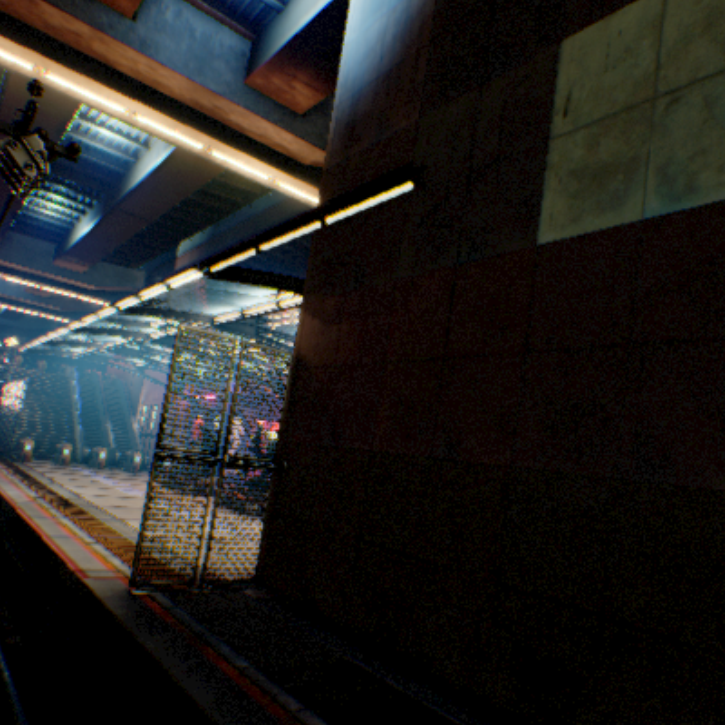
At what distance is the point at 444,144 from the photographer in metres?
10.0

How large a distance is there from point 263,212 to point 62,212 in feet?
42.4

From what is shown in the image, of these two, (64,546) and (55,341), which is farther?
(55,341)

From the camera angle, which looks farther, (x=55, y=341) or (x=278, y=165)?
(x=55, y=341)

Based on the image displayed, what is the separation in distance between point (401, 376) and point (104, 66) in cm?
1450

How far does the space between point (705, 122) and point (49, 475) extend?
3013cm

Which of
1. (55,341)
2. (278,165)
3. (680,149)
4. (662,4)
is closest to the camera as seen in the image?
(680,149)

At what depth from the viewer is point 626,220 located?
6.85 metres

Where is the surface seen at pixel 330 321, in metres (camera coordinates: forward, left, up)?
(11.75, 0.59, 0.78)

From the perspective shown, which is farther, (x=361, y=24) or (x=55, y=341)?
(x=55, y=341)

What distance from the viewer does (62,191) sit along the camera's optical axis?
34.9m

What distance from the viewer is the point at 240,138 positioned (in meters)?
20.3

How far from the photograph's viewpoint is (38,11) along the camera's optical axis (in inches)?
638

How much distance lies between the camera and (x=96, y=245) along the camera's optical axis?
38510mm

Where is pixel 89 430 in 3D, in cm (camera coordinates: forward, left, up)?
(4470, 2028, -527)

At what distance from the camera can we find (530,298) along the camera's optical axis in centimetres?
776

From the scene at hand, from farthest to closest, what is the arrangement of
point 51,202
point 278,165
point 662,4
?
point 51,202
point 278,165
point 662,4

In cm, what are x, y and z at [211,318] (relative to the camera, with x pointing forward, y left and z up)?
(2074, 518, 147)

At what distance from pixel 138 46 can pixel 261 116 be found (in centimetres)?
378

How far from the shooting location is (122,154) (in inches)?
1114

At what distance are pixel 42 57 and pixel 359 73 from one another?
9724 millimetres

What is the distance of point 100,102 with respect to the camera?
18784 mm

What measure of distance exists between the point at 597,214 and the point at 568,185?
2.34 ft
